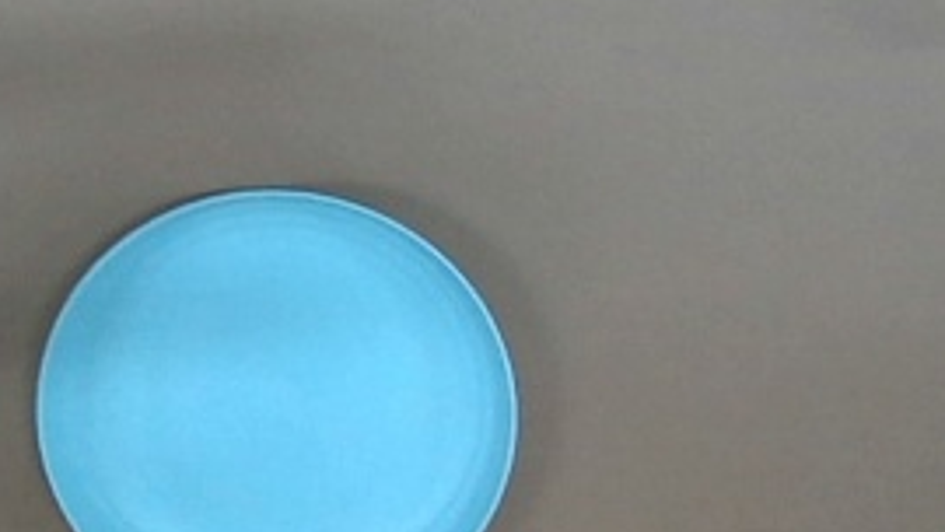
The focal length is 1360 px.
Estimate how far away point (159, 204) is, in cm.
56.9
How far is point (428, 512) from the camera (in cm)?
59.6
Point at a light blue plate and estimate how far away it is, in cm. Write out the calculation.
Location: (278, 383)
Endpoints: (40, 413), (516, 413)
Size in pixels = 516 - 40 = 476 px
Actual size ≈ 20.3 cm
Depth = focal length × actual size / size in pixels = 1360 × 20.3 / 476 = 58.0 cm
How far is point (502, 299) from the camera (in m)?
0.579
